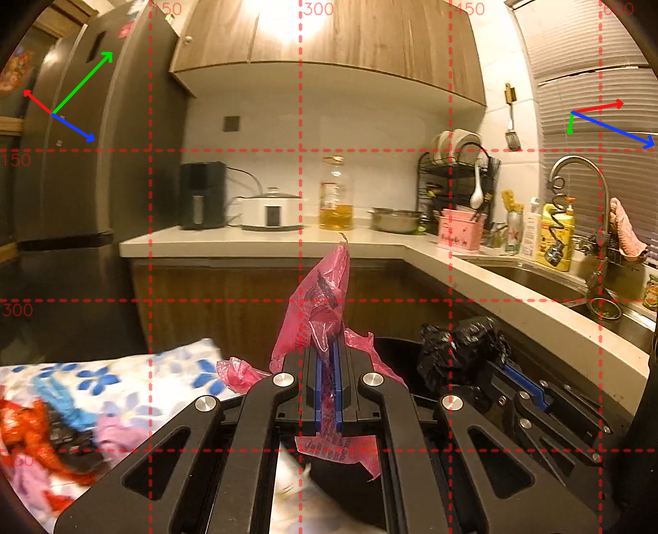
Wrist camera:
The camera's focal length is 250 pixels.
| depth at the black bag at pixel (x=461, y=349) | 13.0 cm |
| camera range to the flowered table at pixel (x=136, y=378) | 31.9 cm |
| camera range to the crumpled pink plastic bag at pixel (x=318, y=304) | 10.5 cm |
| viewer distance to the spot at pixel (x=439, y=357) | 14.5 cm |
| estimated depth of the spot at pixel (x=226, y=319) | 80.5 cm |
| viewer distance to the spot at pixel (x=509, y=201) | 81.2 cm |
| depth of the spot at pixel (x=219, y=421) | 6.0 cm |
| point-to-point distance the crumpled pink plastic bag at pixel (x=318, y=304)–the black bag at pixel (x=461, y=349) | 9.3 cm |
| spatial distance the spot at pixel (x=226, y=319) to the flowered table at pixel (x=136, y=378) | 48.7 cm |
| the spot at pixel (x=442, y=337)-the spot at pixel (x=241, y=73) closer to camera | The spot at pixel (x=442, y=337) |
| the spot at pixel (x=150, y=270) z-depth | 72.0 cm |
